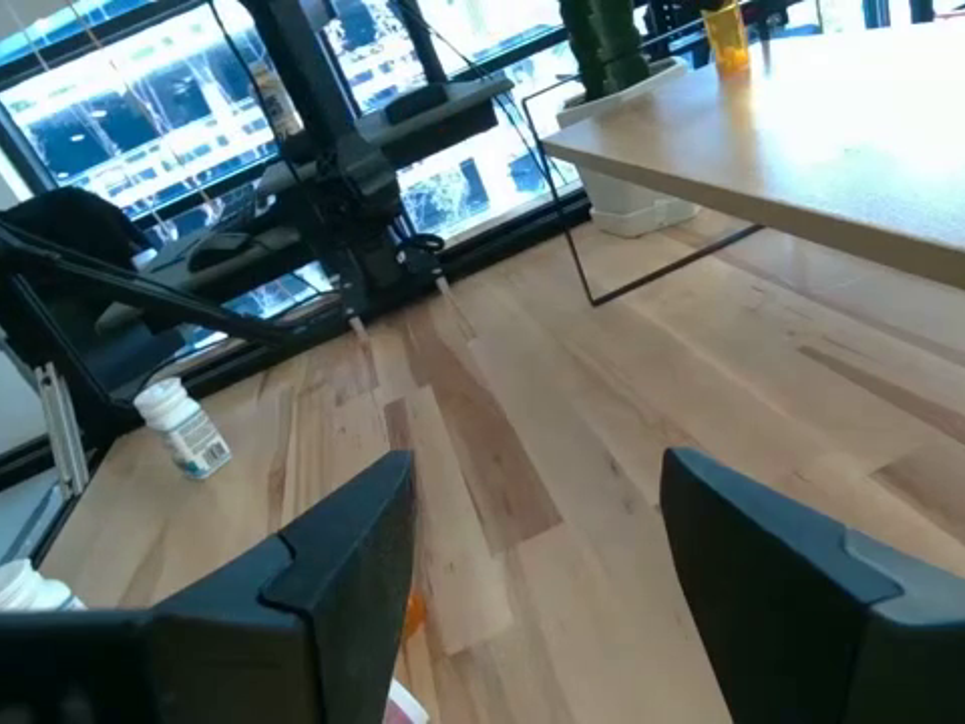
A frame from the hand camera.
Query: How wide is the white bottle at 173,413, so I know how far to open the claw? Report lengths in mm. No need to be exact.
Result: The white bottle at 173,413: about 40 mm.
Query: Where along the depth axis is the white bottle at 173,413, counting from the camera? Report lengths in mm. No need to be exact.
Result: 534 mm or so.
Query: How long is the white bottle at 173,413 please? Report lengths in mm. No need to be exact.
Result: It's about 91 mm long.
